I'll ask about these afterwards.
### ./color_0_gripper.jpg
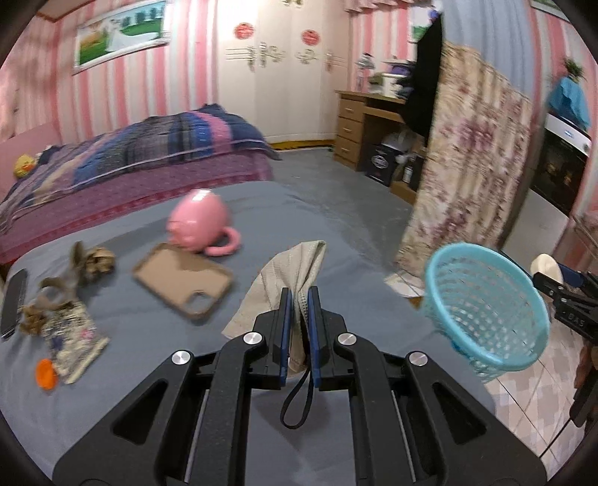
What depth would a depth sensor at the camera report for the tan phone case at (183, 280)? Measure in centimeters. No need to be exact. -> Estimated at 26 cm.
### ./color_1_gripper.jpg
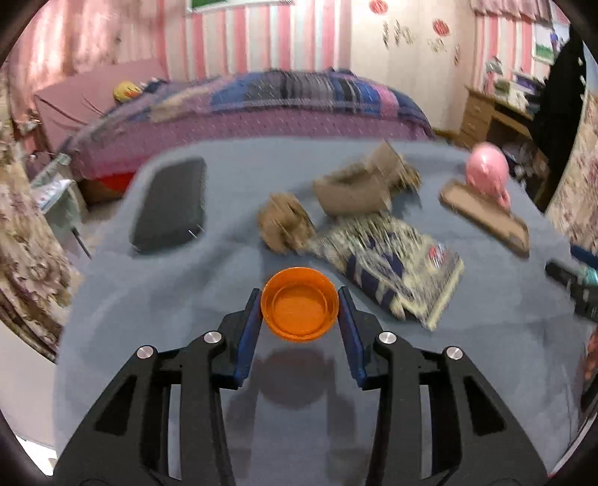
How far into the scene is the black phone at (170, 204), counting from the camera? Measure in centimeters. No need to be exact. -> 22 cm.
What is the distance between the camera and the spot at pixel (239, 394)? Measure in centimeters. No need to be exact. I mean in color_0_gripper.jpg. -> Maybe 5 cm.
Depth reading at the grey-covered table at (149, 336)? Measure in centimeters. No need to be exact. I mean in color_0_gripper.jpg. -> Somewhere near 19 cm.
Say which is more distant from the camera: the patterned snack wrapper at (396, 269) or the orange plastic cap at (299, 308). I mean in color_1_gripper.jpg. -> Farther: the patterned snack wrapper
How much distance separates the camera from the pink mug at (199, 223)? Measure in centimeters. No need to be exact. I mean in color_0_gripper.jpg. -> It's 28 cm away.
